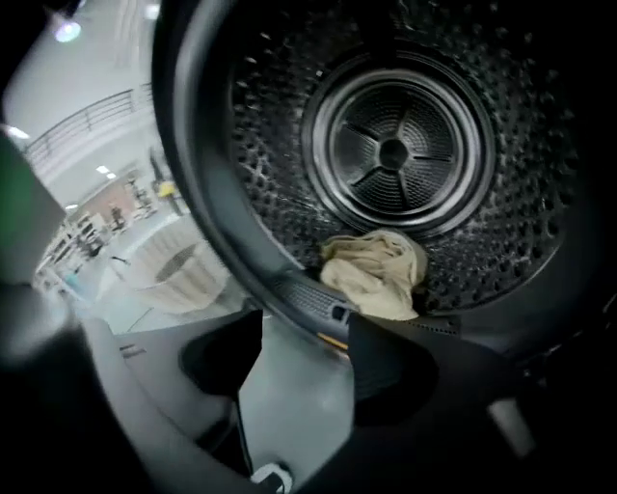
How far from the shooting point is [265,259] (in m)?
0.250

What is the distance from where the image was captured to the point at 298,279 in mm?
255

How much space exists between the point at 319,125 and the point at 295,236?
1.166ft

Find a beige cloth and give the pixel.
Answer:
(377, 276)

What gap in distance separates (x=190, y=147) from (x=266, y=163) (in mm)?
222

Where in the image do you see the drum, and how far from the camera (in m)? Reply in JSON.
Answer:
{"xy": [395, 145], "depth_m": 0.330}

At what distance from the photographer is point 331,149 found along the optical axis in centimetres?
42.0

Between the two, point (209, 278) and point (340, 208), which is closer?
point (209, 278)

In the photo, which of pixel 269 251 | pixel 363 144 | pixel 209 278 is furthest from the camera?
pixel 363 144

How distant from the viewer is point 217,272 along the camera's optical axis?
1.073 ft

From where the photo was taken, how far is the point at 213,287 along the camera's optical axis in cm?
31.7

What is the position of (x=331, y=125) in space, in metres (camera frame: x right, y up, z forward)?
(0.083, 0.359, 0.376)

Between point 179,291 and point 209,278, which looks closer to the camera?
point 179,291

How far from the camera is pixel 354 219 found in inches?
19.36

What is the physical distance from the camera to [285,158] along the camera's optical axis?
0.376 m

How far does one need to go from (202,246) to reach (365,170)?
1.652ft

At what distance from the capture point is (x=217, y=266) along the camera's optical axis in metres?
0.325

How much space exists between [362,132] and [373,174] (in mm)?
132

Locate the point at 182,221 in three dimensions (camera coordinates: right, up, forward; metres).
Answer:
(-0.535, 0.092, 0.529)
